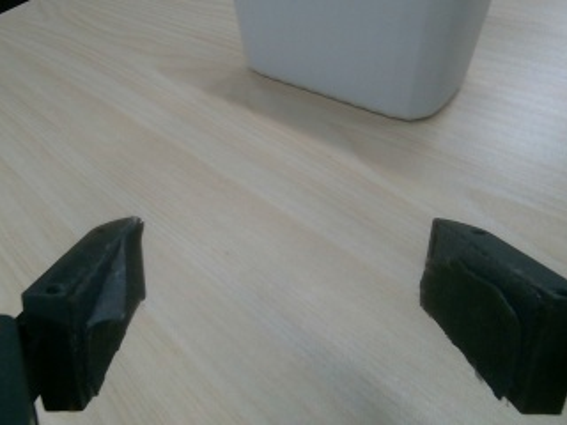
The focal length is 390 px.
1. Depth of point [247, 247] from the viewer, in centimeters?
18.8 cm
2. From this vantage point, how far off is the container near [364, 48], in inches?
8.2 in
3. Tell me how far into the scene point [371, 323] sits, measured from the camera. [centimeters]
16.0 cm
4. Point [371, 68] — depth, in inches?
8.5 in
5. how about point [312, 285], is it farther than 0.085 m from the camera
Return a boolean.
True
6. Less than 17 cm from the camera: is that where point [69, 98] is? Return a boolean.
False
